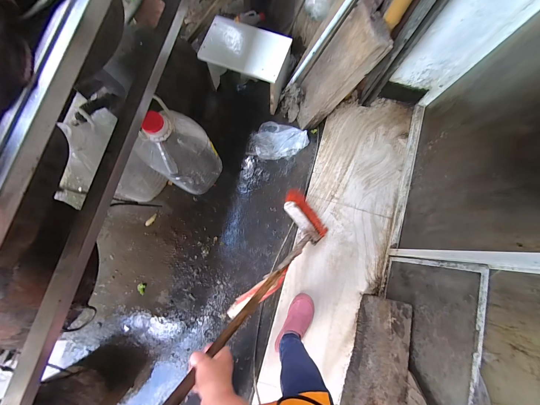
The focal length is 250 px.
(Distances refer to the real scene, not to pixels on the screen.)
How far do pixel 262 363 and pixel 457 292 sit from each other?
2.450ft

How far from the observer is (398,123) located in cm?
119.6

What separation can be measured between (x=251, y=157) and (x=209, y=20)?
57.1cm

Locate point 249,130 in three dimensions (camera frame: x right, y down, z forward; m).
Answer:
(-0.101, -0.360, 1.245)

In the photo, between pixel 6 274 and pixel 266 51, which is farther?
pixel 266 51

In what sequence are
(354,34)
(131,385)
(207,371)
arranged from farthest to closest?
1. (131,385)
2. (354,34)
3. (207,371)

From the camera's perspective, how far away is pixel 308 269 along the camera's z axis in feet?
3.503

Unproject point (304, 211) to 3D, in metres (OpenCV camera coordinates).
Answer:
(0.140, 0.036, 1.018)

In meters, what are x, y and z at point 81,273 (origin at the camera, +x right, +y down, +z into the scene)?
(-0.409, 0.154, 0.543)

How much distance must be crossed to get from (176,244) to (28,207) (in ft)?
2.239

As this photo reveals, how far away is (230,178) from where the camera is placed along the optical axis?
1170mm

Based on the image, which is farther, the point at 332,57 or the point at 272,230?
the point at 272,230

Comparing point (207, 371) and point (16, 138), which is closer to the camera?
point (16, 138)

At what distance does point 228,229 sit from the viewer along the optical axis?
1117mm

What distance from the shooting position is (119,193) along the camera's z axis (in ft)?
3.030

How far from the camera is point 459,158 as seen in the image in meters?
0.869

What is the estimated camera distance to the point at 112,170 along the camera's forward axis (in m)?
0.562

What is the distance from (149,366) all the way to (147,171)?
0.813 meters

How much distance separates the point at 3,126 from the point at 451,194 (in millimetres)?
1121

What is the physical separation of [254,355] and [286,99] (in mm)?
1102

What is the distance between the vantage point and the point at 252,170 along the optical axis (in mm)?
1151

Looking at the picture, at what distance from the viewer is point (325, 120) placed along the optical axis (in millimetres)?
1178

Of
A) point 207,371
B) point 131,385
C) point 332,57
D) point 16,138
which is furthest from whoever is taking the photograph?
point 131,385
